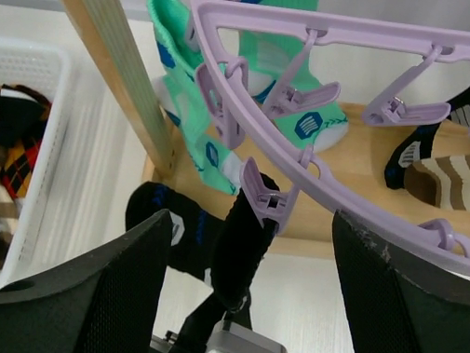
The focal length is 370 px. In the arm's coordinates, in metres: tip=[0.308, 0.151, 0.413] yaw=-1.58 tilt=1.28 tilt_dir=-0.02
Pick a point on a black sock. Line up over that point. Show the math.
Black sock: at (241, 237)
Spot straight below the gripper: (246, 243)
Offset right in the image ≈ -0.003 m
Offset up in the image ≈ 0.003 m
Image right, in the arm's axes = (cos(yaw), sin(yaw)) = (cos(-1.58), sin(-1.58)) = (-0.009, -1.000)
Image up, in the arm's axes = (-sin(yaw), cos(yaw)) = (1.000, -0.009)
Move = offset right × image right + offset up × image up = -0.003 × (-0.009, -1.000) + 0.003 × (1.000, -0.009) = (0.003, 0.003) m
Target = tip + move = (0.308, 0.151) + (0.003, 0.003) = (0.311, 0.154) m
Distance to move = √(0.003² + 0.003²) = 0.004 m
Lined up to begin with (within 0.02 m)? 0.004 < 0.02, so yes
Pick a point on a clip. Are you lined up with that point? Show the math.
Clip: at (264, 200)
Spot straight below the gripper: (246, 243)
Offset right in the image ≈ 0.008 m
Offset up in the image ≈ 0.019 m
Image right, in the arm's axes = (cos(yaw), sin(yaw)) = (cos(-1.58), sin(-1.58)) = (-0.009, -1.000)
Image up, in the arm's axes = (-sin(yaw), cos(yaw)) = (1.000, -0.009)
Move = offset right × image right + offset up × image up = 0.008 × (-0.009, -1.000) + 0.019 × (1.000, -0.009) = (0.019, -0.008) m
Target = tip + move = (0.308, 0.151) + (0.019, -0.008) = (0.327, 0.143) m
Distance to move = √(0.019² + (-0.008)²) = 0.021 m
Lined up (within 0.02 m)? 0.021 ≥ 0.02, so no
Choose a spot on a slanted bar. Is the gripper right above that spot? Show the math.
Slanted bar: at (111, 52)
Spot straight below the gripper: (246, 243)
Offset right in the image ≈ -0.106 m
Offset up in the image ≈ 0.152 m
Image right, in the arm's axes = (cos(yaw), sin(yaw)) = (cos(-1.58), sin(-1.58)) = (-0.009, -1.000)
Image up, in the arm's axes = (-sin(yaw), cos(yaw)) = (1.000, -0.009)
Move = offset right × image right + offset up × image up = -0.106 × (-0.009, -1.000) + 0.152 × (1.000, -0.009) = (0.153, 0.105) m
Target = tip + move = (0.308, 0.151) + (0.153, 0.105) = (0.461, 0.256) m
Distance to move = √(0.153² + 0.105²) = 0.186 m
Lined up (within 0.02 m)? 0.186 ≥ 0.02, so no
